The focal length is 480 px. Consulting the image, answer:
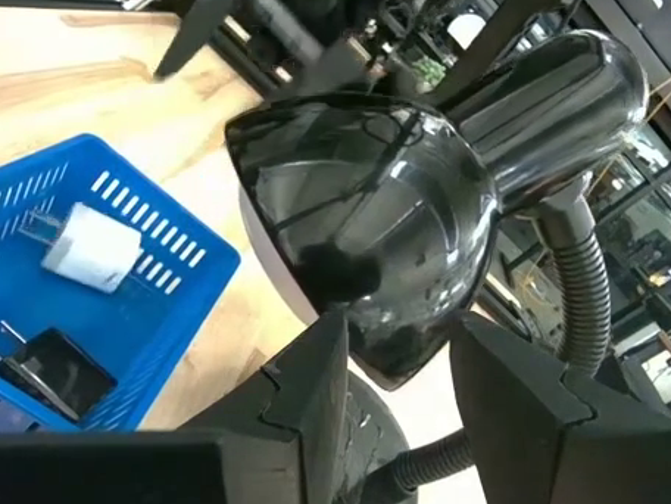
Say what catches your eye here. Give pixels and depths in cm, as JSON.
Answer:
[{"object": "white charger adapter", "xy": [90, 248], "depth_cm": 26.6}, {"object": "black charger adapter", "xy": [46, 369], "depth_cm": 22.8}]

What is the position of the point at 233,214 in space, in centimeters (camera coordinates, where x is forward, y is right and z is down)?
(44.1, -9.2, -3.4)

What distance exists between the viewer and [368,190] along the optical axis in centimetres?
16.3

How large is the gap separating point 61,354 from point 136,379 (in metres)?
0.036

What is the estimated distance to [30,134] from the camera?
0.330 metres

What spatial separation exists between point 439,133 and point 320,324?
0.350 feet

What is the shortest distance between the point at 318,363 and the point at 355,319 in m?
0.082

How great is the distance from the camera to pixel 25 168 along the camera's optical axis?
24.2cm

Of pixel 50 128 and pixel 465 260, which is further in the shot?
pixel 50 128

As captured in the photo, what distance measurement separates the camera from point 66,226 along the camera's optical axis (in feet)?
0.863

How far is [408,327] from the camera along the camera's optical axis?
6.46 inches

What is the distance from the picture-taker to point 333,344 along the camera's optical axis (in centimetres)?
8.7

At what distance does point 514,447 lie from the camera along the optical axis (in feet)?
0.253

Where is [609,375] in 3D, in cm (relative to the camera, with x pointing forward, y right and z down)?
(313.3, 186.8, 83.6)

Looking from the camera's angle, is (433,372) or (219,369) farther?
(433,372)

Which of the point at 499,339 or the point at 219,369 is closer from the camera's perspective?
the point at 499,339

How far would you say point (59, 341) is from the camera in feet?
0.792

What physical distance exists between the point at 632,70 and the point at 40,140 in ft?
1.159
